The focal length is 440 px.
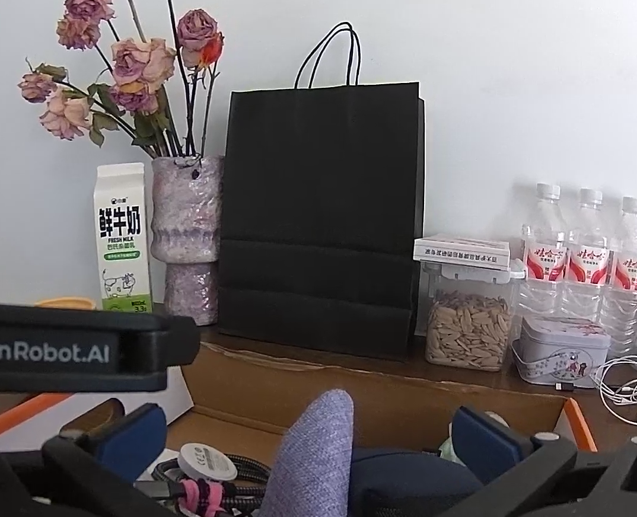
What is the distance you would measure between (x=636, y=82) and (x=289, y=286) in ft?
1.87

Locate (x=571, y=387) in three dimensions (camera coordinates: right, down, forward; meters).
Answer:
(0.284, 0.137, 0.419)

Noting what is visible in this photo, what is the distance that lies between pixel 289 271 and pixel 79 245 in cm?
51.7

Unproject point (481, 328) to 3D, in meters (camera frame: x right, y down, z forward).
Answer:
(0.185, 0.077, 0.471)

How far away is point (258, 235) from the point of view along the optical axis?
55.5 centimetres

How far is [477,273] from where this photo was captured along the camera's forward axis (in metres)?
0.45

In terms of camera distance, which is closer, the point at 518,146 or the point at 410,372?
the point at 410,372

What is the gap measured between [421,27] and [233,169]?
0.33m

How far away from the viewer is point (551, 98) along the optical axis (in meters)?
0.51

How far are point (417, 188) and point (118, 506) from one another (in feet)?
1.50

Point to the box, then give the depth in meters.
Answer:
(369, 392), 0.306 meters

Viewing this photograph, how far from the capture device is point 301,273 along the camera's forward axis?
541 millimetres

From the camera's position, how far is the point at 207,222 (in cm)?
57.9

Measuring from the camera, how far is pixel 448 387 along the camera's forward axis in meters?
0.29

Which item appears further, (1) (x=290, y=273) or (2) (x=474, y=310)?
(1) (x=290, y=273)

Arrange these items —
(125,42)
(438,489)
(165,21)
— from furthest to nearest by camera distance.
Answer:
(165,21), (125,42), (438,489)

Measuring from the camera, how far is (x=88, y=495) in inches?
2.36

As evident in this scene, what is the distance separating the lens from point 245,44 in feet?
2.08
